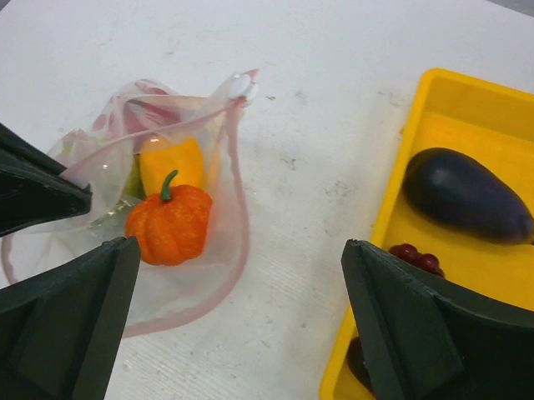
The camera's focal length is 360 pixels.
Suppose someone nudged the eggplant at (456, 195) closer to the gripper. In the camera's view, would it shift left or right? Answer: left
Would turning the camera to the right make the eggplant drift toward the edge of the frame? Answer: no
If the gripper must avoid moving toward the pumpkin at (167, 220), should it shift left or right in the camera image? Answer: right
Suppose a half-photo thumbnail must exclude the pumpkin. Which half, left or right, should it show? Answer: right
